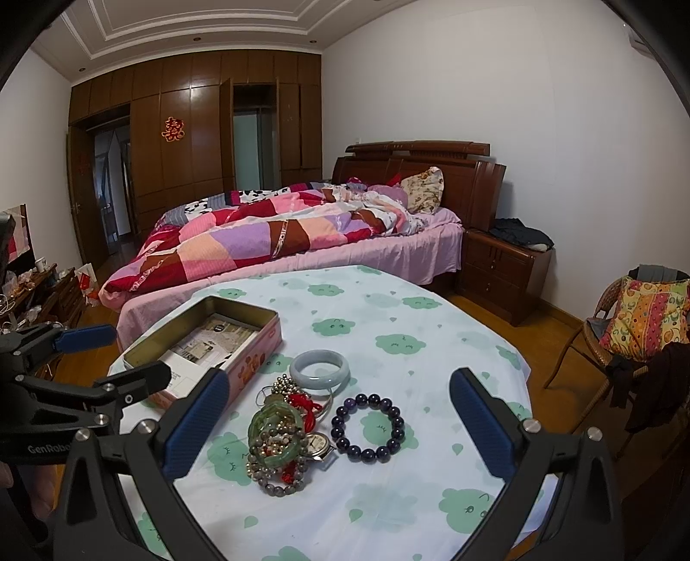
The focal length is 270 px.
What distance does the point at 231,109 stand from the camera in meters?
2.332

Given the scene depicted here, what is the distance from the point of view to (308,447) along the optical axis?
0.217 metres

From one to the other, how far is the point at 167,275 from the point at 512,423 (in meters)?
1.067

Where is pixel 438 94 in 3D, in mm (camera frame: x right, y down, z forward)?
(846, -1663, 1615)

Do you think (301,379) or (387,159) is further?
(387,159)

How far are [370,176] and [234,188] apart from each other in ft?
5.371

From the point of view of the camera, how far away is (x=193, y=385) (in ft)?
0.947

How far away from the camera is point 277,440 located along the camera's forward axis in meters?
0.213

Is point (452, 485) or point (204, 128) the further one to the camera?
point (204, 128)

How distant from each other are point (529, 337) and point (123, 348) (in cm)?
202.2

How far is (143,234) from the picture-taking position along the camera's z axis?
8.623 ft

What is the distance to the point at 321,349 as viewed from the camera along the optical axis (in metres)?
0.345

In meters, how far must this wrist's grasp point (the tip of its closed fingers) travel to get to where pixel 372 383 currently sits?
0.193

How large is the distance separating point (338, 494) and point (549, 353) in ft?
5.005

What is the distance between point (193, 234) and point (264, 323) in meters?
0.952

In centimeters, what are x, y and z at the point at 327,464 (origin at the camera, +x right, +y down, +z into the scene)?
(-0.9, 15.7, 20.8)

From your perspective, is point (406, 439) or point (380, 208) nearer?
point (406, 439)

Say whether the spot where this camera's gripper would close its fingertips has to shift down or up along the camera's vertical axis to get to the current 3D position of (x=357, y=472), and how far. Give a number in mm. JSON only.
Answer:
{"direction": "down", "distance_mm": 124}

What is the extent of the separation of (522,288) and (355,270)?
120.9cm

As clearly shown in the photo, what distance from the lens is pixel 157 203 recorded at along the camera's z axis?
2578 mm

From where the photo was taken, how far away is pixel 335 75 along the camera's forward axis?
102.95 inches

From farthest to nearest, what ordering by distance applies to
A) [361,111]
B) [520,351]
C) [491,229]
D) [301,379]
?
1. [361,111]
2. [491,229]
3. [520,351]
4. [301,379]

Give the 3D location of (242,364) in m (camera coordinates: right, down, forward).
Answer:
(-0.111, 0.082, 0.291)

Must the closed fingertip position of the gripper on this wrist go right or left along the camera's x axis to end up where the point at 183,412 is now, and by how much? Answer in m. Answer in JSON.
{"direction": "left", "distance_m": 0.053}

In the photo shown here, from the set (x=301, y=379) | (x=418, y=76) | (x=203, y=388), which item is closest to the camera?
(x=203, y=388)

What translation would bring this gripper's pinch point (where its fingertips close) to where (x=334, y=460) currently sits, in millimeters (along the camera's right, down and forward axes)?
(-3, 118, 83)

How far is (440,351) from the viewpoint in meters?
0.340
